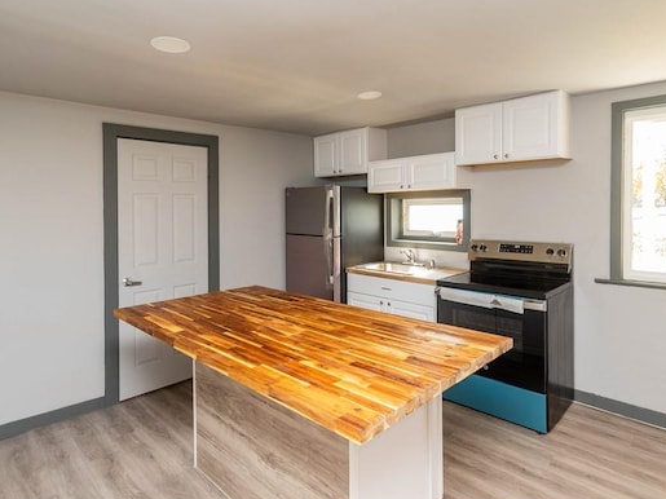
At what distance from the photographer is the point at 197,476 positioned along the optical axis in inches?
96.4

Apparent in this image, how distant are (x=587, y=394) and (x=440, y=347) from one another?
7.02ft

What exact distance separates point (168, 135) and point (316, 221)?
1445mm

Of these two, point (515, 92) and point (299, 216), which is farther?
point (299, 216)

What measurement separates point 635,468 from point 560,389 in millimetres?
686

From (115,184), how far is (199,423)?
2.01 m

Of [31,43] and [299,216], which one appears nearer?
[31,43]

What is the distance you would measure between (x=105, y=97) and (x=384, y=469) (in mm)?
2966

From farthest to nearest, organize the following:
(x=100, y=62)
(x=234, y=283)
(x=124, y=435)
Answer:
1. (x=234, y=283)
2. (x=124, y=435)
3. (x=100, y=62)

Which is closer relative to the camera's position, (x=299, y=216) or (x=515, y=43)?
(x=515, y=43)

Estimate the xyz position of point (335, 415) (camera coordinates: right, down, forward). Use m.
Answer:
(0.01, 0.46, 1.22)

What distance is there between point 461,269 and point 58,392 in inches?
129

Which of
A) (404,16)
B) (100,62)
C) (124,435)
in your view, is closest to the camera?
(404,16)

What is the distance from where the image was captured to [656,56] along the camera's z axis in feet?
7.63

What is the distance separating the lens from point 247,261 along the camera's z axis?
4304mm

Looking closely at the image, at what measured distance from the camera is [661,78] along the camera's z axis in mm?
2706

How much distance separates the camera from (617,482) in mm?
2268

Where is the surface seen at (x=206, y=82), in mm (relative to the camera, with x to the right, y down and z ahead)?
(-773, -1025, 2799)

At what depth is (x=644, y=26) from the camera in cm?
196

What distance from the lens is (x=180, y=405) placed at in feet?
11.3

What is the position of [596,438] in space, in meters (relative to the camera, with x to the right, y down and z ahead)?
(1.68, 1.20, 2.73)

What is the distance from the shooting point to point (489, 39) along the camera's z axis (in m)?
2.12

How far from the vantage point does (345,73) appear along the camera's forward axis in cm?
263
